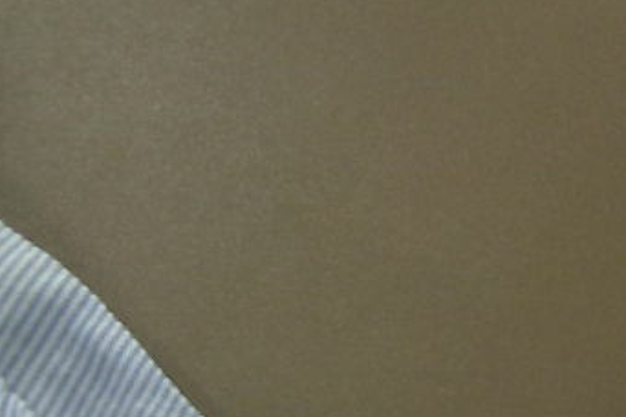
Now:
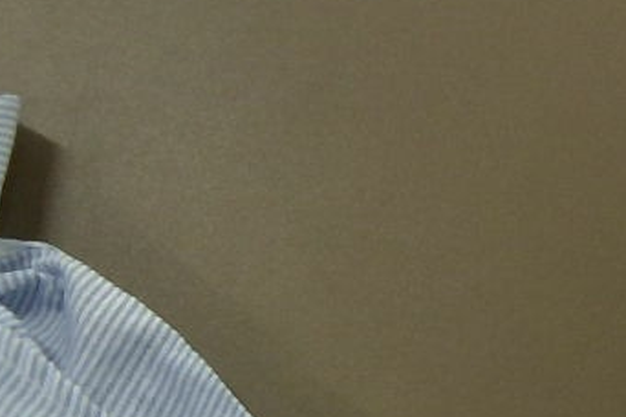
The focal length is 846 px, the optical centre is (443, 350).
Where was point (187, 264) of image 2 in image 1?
[130, 198]
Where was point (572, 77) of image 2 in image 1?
out of view
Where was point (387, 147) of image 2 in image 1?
[369, 59]
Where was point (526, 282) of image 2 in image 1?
[535, 218]
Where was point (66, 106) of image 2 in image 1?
out of view
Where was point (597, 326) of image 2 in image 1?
[622, 270]
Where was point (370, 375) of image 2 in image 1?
[345, 330]
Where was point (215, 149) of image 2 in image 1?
[166, 63]
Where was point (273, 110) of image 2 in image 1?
[236, 18]
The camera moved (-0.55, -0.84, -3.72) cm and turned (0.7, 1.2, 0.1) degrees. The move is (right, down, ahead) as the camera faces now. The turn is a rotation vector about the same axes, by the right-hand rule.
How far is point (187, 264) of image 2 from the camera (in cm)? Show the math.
Same point in image 1: (130, 198)
Lens distortion: small
Corrected for the turn = (130, 198) rotated by (-0.7, -1.2, -0.1) degrees = (110, 208)
Shift in x = 110 - 187 = -77 px
Pixels from centre = 110 - 443 = -333 px
Depth = (focal length * move right - pixels from centre * move ahead) / shift = (846 * (-0.55) - (-333) * (-3.72)) / (-77) = (-465.3 - 1238.76) / (-77) = -1704.06 / (-77) = 22.1 cm
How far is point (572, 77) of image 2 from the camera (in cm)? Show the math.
Same point in image 1: out of view, so can't triangulate
Estimated depth: about 23.1 cm
